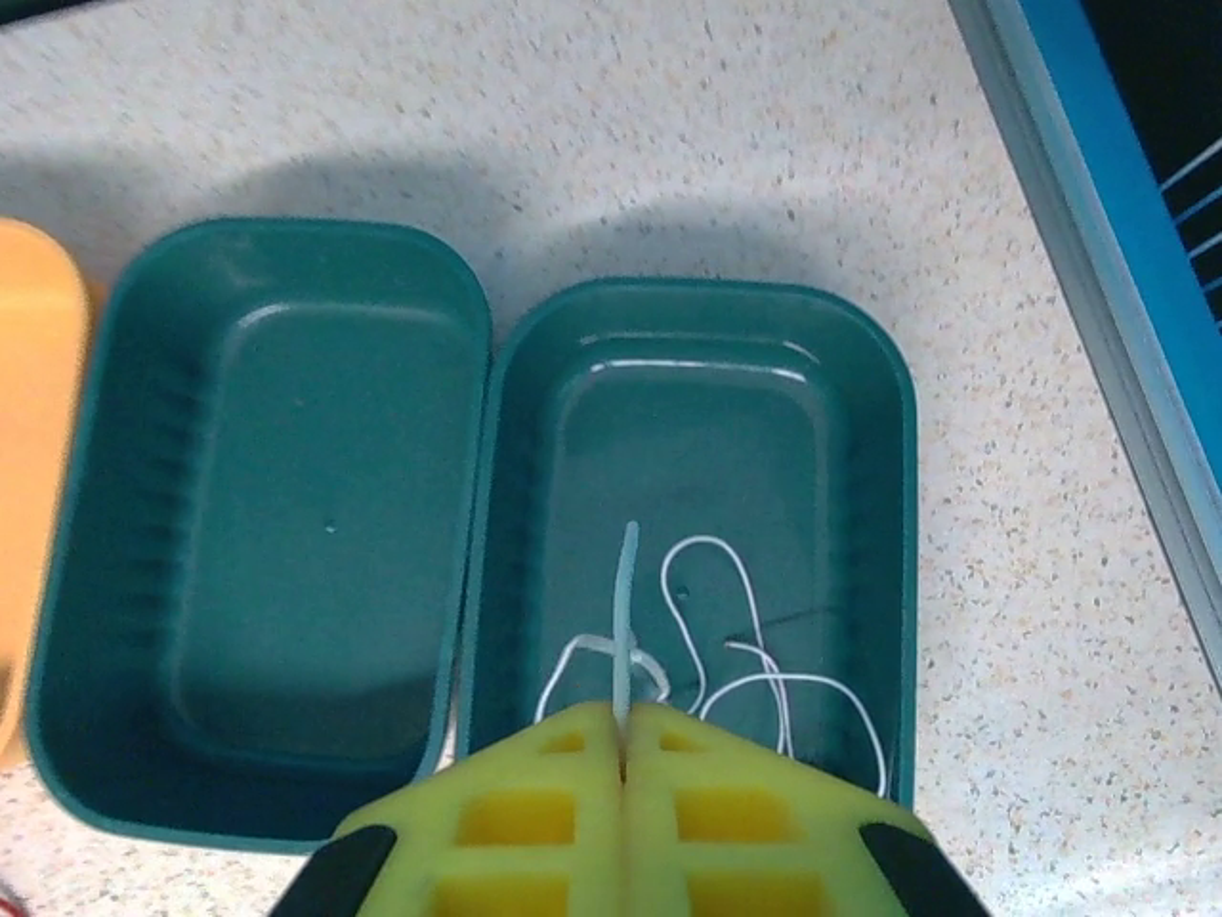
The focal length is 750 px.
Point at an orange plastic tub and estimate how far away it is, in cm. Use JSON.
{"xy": [44, 295], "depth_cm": 36.7}
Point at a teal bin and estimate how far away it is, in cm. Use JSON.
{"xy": [302, 516], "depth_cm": 35.2}
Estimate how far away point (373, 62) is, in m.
0.394
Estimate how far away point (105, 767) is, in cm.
29.6
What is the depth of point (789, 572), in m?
0.334
